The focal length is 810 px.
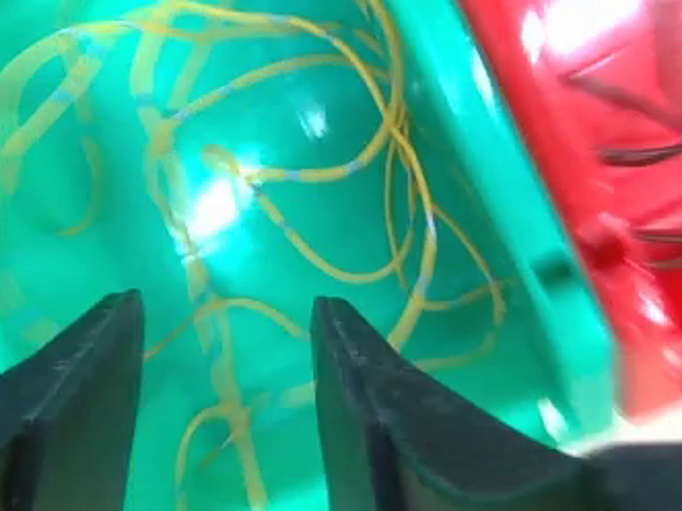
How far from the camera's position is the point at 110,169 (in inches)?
9.01

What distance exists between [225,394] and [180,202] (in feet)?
0.189

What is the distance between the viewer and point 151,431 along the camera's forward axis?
0.209 meters

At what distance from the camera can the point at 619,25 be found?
0.716 ft

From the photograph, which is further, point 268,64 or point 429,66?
point 268,64

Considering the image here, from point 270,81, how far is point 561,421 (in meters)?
0.116

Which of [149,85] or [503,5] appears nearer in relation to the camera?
[503,5]

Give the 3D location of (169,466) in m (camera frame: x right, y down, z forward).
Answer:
(-0.045, 0.055, 0.208)

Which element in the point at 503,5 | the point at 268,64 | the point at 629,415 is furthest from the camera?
the point at 268,64

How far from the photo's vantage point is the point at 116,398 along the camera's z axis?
0.133 meters

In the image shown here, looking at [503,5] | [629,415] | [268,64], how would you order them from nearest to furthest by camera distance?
[503,5] < [629,415] < [268,64]

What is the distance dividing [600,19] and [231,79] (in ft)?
0.329

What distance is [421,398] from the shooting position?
3.77 inches

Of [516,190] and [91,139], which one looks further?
[91,139]

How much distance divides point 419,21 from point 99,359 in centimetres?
8.2

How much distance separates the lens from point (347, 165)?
22.7 centimetres

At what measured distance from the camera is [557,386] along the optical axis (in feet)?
0.602

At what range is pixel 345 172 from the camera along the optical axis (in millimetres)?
228

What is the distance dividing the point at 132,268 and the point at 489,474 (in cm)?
17.6

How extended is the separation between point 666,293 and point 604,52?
2.55 inches

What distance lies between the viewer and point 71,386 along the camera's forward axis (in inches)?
3.97

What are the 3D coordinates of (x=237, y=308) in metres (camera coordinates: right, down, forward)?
(-0.031, 0.015, 0.235)

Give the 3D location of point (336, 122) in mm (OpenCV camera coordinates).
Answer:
(-2, -37, 226)
